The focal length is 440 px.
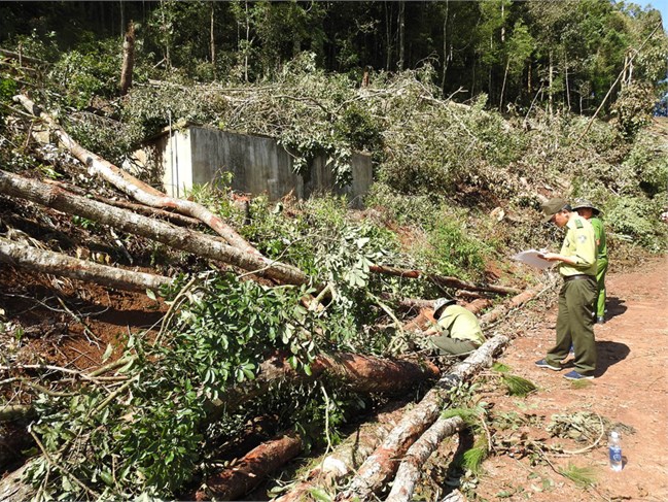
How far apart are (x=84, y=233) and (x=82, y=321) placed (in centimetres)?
139

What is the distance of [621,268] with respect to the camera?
1003 centimetres

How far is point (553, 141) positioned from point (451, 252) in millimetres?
8363

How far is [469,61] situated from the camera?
24.4 metres

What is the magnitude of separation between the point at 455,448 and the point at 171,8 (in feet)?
61.0

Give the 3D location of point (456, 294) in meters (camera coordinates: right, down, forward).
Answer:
(2.00, 0.71, 7.19)

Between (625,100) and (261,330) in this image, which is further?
(625,100)

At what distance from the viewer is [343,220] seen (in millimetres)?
6883

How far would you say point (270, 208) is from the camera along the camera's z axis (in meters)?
7.50

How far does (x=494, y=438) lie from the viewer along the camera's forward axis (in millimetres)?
3474

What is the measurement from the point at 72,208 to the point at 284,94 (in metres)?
6.24

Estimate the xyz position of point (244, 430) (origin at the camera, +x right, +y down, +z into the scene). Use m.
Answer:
(-0.72, 1.44, 3.52)

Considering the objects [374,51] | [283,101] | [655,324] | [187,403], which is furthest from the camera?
[374,51]

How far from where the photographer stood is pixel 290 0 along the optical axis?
15.9 meters

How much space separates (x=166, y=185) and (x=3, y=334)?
435cm

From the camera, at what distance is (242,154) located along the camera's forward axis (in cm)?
798

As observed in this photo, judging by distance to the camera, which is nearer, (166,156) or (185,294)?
(185,294)

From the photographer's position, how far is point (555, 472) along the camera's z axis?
3090mm

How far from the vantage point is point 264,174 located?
840cm

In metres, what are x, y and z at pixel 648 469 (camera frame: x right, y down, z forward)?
(2.17, 1.50, 3.02)

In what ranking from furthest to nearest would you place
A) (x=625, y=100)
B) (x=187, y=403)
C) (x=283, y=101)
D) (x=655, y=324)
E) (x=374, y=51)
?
(x=374, y=51) > (x=625, y=100) > (x=283, y=101) > (x=655, y=324) > (x=187, y=403)

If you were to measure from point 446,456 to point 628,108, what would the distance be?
1577cm
